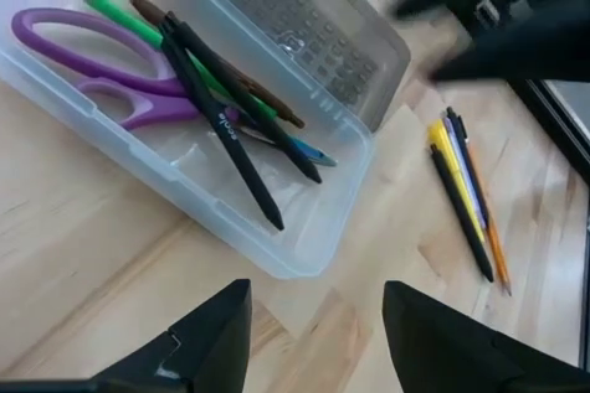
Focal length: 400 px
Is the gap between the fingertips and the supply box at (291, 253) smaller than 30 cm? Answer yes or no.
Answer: Yes.
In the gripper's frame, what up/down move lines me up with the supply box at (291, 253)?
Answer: Down 4.5 cm.
